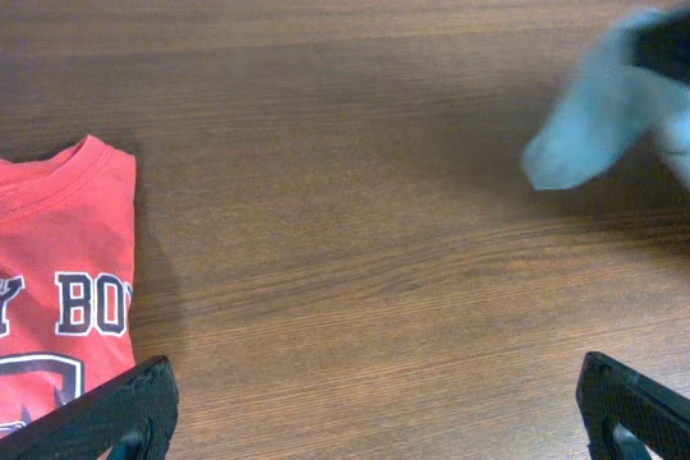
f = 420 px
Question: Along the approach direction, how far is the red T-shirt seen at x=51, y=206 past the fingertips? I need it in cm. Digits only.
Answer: 20.3

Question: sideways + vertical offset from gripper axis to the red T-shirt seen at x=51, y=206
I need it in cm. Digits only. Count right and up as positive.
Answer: [-23.7, -4.2]

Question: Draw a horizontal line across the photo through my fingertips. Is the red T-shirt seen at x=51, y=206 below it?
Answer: no

